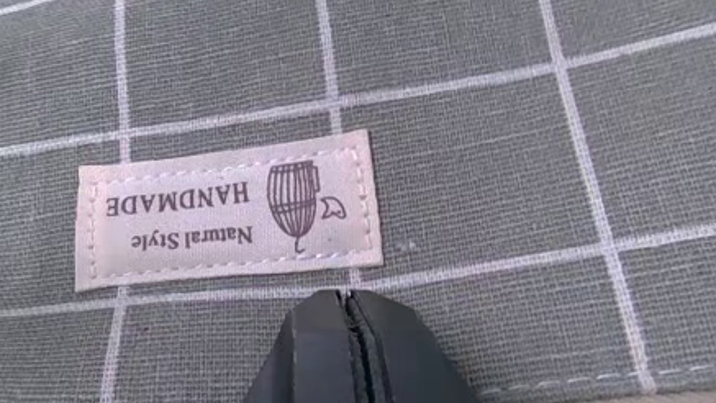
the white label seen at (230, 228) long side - 5.3cm
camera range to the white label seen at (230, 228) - 10.9cm
